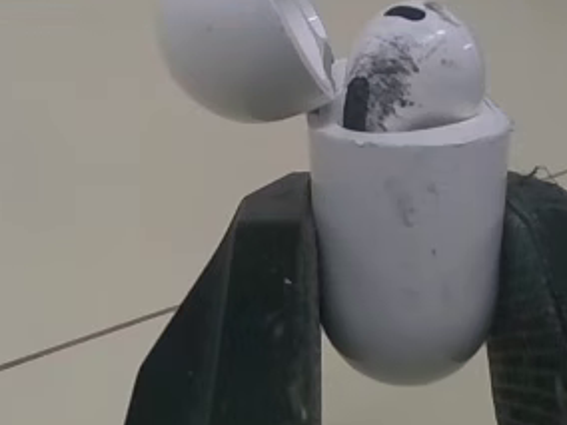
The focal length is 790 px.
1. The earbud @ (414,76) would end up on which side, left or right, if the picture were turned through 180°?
Left
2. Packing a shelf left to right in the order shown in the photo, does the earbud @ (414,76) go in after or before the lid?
After
